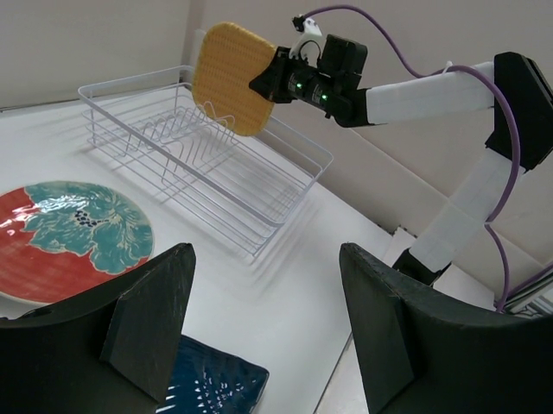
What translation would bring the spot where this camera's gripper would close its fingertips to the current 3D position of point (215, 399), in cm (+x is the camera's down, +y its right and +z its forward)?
(19.5, -6.5, 22.6)

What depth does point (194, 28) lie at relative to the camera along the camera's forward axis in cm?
89.3

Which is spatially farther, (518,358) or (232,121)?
(232,121)

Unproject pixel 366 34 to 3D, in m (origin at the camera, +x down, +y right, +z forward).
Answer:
(-0.374, 0.185, 0.708)

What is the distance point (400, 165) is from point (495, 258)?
309 millimetres

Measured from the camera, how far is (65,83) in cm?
69.6

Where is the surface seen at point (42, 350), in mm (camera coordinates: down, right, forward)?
(23, -39, 55)

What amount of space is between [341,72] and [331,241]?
33.6cm

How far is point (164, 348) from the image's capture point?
0.110 m

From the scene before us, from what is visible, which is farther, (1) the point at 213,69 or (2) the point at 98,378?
(1) the point at 213,69

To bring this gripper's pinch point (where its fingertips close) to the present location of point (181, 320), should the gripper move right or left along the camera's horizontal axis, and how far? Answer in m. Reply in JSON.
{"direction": "left", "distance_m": 0.032}

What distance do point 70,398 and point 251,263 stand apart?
1.701 ft

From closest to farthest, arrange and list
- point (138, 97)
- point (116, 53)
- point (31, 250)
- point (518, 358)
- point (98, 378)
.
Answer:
1. point (518, 358)
2. point (98, 378)
3. point (31, 250)
4. point (116, 53)
5. point (138, 97)

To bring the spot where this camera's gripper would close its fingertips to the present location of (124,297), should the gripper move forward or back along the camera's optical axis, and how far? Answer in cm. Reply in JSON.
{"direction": "back", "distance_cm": 6.5}

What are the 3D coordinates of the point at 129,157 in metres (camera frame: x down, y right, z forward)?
(-0.105, -0.287, 0.645)

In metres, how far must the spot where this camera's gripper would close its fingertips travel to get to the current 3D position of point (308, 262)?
0.500

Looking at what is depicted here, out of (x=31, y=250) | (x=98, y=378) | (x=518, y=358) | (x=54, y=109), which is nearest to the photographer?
(x=518, y=358)

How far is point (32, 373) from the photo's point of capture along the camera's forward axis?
2.20 inches

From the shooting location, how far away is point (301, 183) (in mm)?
827

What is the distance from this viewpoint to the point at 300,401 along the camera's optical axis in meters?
0.443

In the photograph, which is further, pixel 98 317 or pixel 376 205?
pixel 376 205

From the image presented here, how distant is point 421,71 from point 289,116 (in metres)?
0.324

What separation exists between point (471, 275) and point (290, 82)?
0.634 metres

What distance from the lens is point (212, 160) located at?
2.448ft

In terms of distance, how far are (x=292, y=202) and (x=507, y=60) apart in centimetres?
46.5

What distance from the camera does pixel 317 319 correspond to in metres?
0.552

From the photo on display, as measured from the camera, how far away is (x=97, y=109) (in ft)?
1.802
